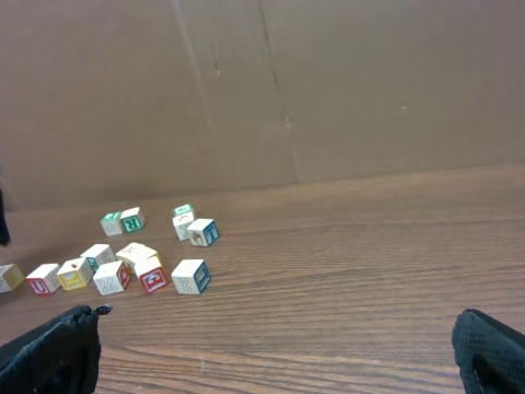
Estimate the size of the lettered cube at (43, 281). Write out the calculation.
Actual span ≈ 4.0 cm
Endpoints: (43, 265), (43, 294)
Apparent span = 294 − 265 = 29 px
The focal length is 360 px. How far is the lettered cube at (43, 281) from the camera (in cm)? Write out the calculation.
Distance = focal length × actual span / apparent span = 360 × 4.0 / 29 = 49.7 cm
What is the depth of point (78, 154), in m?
0.771
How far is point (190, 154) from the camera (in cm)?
69.3
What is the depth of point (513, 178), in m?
0.508
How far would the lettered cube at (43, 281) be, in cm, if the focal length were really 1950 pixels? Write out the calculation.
Distance = focal length × actual span / apparent span = 1950 × 4.0 / 29 = 269.0 cm
